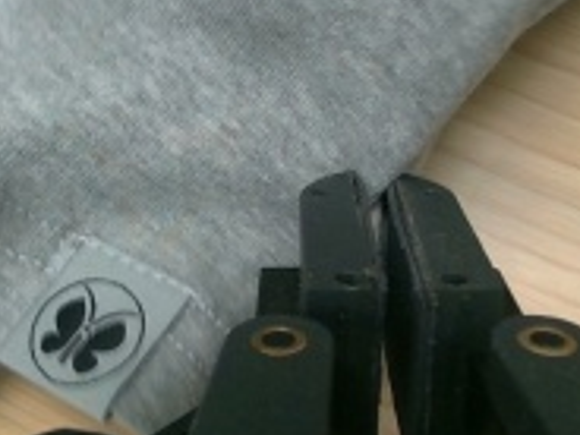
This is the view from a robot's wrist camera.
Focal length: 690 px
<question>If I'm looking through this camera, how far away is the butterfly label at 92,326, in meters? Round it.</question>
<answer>0.10 m.</answer>
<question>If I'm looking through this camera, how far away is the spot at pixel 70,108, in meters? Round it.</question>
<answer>0.11 m.</answer>
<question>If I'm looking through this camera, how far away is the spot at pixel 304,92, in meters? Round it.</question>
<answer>0.12 m.</answer>
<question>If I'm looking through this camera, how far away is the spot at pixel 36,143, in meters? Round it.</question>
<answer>0.11 m.</answer>
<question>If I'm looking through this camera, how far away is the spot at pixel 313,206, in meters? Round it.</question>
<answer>0.10 m.</answer>
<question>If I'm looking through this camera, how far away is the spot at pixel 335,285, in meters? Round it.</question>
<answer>0.08 m.</answer>
